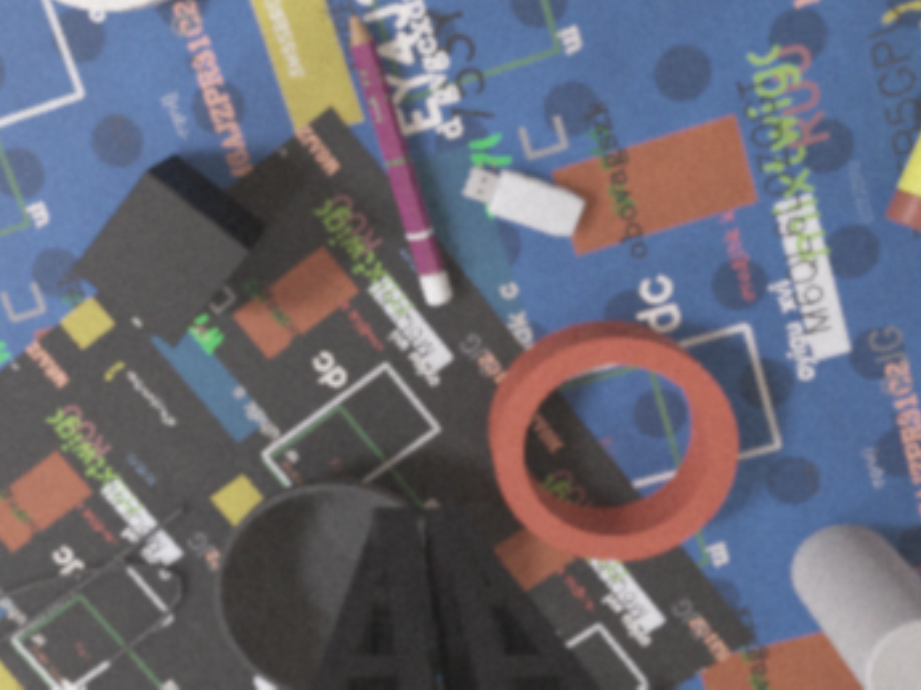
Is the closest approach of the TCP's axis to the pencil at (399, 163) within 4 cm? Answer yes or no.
Yes.
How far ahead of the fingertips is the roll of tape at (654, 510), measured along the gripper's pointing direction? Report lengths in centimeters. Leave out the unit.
26.8
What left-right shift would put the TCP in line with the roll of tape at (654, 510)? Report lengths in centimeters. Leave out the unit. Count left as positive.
-12.5
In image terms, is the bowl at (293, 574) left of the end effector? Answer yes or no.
Yes.
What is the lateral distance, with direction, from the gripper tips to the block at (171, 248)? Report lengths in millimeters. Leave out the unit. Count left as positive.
75
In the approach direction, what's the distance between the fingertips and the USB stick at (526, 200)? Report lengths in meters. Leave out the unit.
0.277
